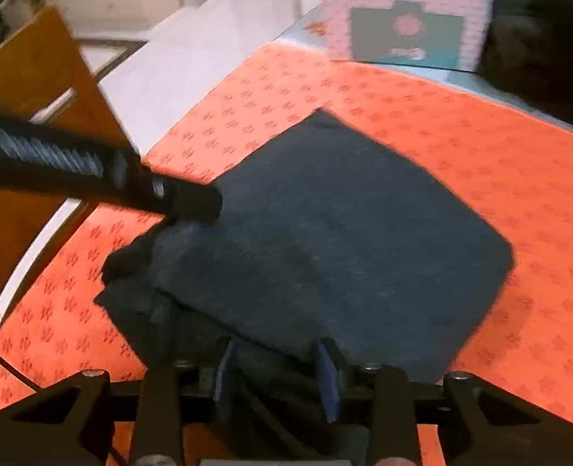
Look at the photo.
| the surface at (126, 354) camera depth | 23.9 centimetres |
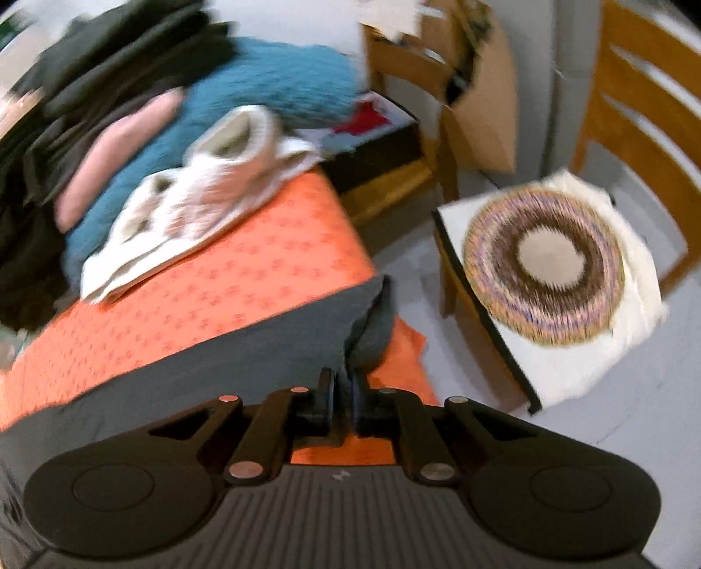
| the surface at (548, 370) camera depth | 45.0 centimetres |
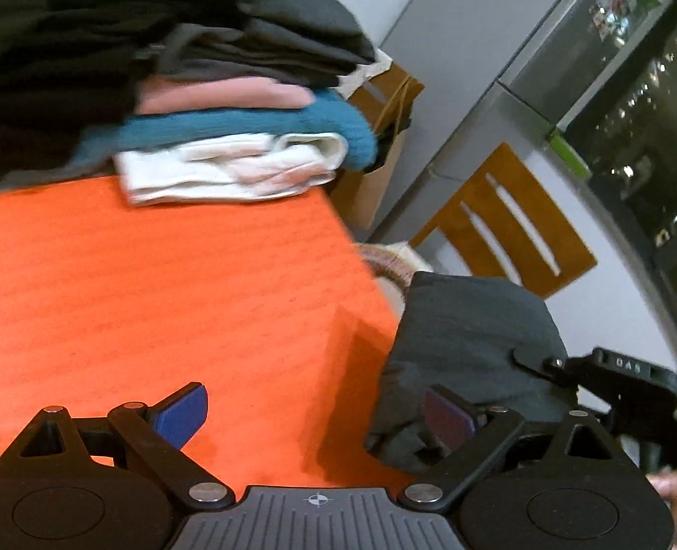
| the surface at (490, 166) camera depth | 97.3 centimetres |
